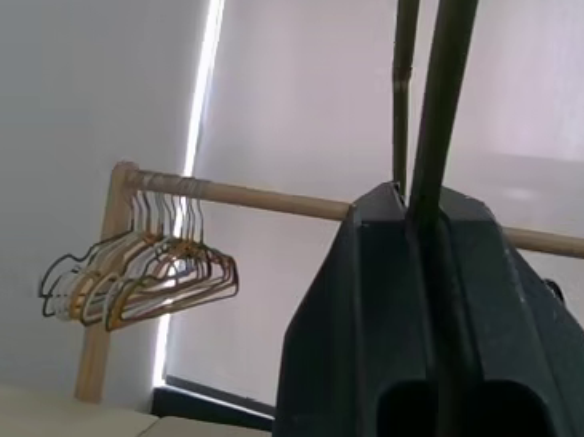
The surface at (436, 183) and the surface at (493, 277) are 0.6 in apart.
Checking the surface at (413, 247) against the surface at (87, 397), the one with less depth is the surface at (413, 247).
The depth of the surface at (439, 207) is 3.0 in.
The camera's distance to the surface at (436, 183) comes out to 3.0 in.
By my estimate, the surface at (136, 319) is 33.8 in from the camera.
The surface at (290, 386) has a depth from the camera of 2.6 in.
